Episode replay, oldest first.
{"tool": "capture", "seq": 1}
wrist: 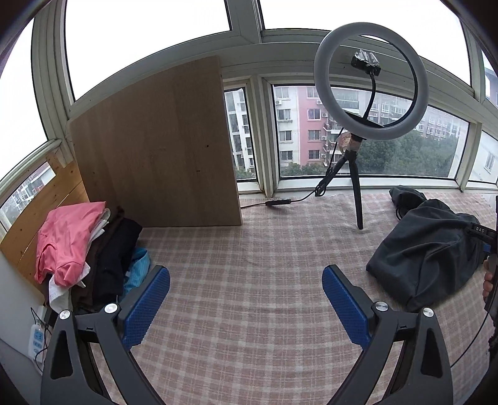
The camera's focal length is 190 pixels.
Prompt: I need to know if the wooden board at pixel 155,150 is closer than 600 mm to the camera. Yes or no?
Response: Yes

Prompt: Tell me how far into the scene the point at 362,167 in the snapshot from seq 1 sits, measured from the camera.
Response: ~561 mm

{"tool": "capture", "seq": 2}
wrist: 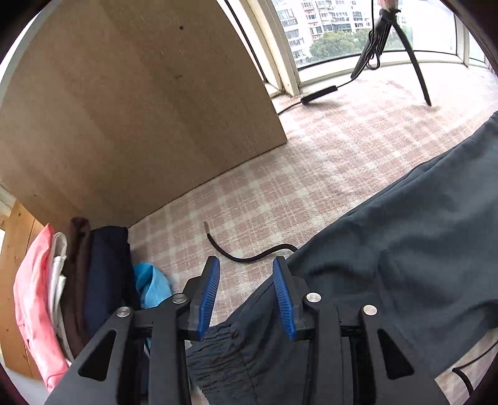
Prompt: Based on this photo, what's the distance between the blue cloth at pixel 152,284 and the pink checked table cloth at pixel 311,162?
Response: ~250 mm

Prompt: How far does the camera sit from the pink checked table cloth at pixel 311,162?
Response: ~231 mm

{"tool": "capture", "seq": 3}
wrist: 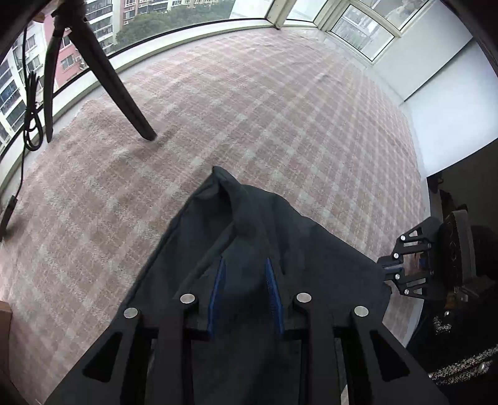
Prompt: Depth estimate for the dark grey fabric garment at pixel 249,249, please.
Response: ~166 mm

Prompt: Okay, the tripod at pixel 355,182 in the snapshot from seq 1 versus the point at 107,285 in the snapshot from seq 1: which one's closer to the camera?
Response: The point at 107,285 in the snapshot from seq 1

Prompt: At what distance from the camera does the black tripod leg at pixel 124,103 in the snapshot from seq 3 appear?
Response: ~132 mm

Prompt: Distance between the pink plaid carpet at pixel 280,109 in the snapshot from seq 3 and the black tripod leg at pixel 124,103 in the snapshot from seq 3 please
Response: ~216 mm

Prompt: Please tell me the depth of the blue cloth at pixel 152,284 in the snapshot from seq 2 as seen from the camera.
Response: ~200 mm

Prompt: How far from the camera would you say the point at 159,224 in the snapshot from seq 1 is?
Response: ~538 mm

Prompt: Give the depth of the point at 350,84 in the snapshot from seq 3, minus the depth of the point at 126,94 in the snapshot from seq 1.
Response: 54 mm

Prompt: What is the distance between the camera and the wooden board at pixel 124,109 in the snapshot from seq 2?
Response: ~186 mm

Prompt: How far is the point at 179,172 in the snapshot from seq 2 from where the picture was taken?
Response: ~274 mm

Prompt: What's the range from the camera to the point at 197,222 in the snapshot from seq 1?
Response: ~517 mm

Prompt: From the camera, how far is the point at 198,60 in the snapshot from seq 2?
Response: ~166 mm

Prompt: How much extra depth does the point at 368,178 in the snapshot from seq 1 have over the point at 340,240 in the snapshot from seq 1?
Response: ~146 mm

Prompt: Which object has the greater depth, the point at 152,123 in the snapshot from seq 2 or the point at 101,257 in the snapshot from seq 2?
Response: The point at 152,123 in the snapshot from seq 2

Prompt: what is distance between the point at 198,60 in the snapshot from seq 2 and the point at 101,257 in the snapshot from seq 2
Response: ~262 mm

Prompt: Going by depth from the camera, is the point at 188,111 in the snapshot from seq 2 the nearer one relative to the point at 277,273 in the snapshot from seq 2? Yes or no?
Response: No

